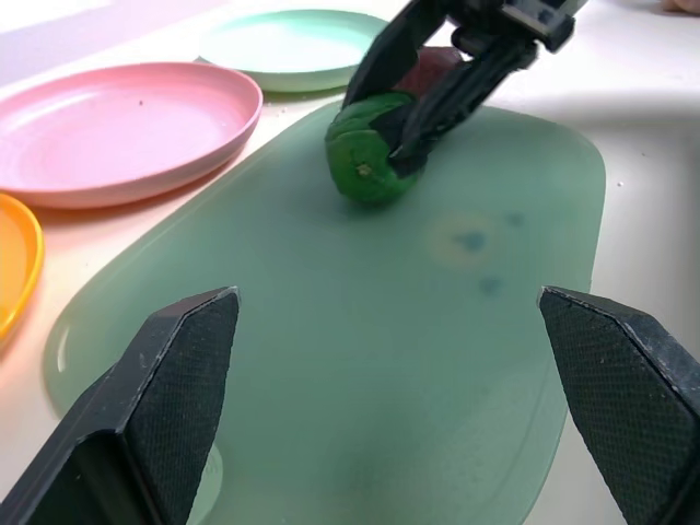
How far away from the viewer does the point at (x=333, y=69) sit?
approximately 34.2 centimetres
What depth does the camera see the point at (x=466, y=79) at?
approximately 19.6 centimetres
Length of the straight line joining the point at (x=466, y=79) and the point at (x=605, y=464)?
approximately 17.0 centimetres
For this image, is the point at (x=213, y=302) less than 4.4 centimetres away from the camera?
nope
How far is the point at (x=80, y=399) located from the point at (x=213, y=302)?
approximately 3.0 centimetres
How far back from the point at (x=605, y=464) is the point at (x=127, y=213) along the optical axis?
approximately 17.3 centimetres
